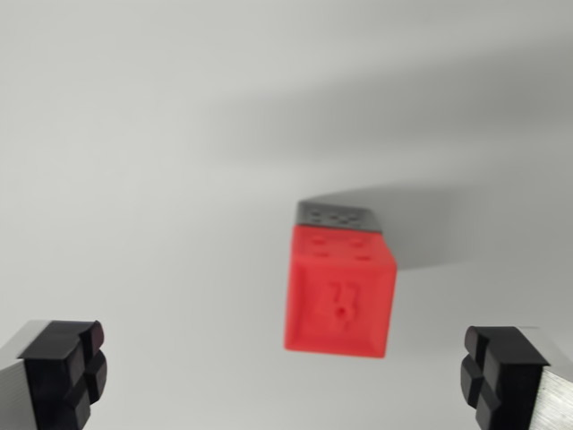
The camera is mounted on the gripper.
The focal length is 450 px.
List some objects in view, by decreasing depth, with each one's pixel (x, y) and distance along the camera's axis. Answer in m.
1. gray block: [309, 213], 0.306 m
2. red block: [342, 279], 0.230 m

